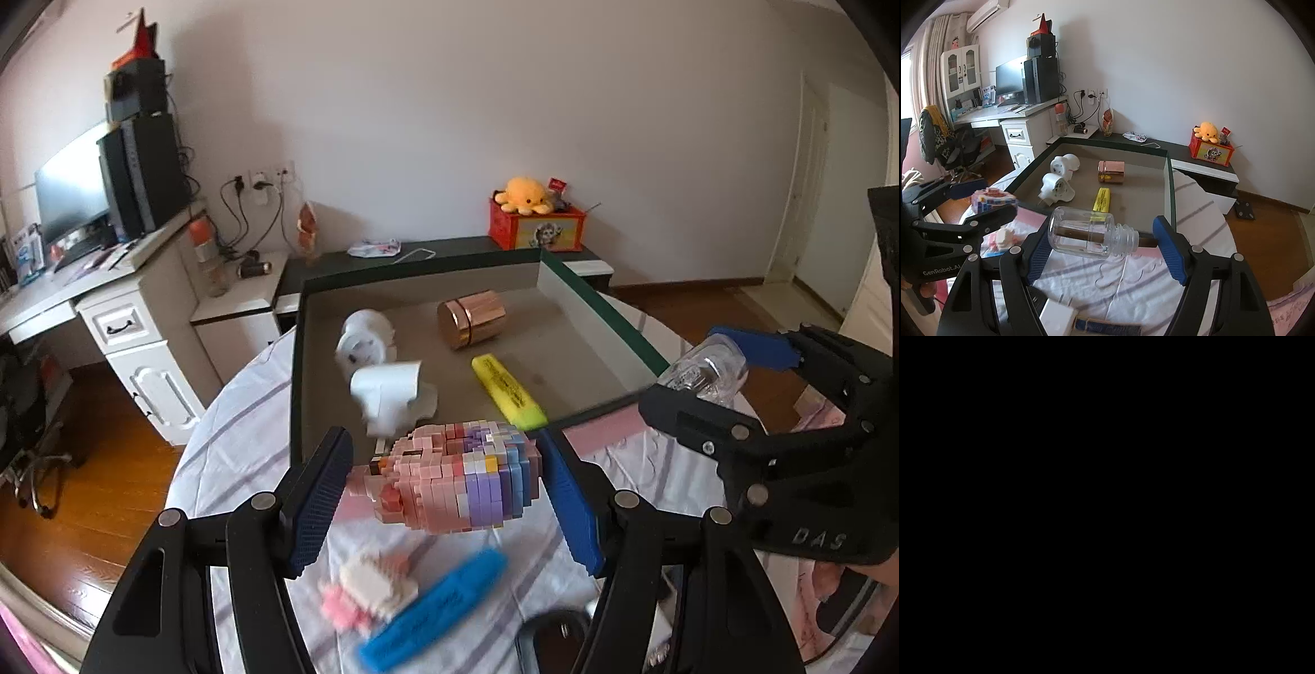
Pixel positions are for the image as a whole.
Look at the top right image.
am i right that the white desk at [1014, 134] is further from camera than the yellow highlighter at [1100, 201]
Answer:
Yes
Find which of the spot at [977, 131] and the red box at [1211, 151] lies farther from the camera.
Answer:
spot at [977, 131]
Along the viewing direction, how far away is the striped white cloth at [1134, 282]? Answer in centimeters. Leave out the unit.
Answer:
18
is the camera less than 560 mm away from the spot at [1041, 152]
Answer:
No
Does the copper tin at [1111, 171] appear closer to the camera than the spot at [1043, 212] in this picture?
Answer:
No
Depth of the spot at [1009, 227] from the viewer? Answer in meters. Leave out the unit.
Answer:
0.24
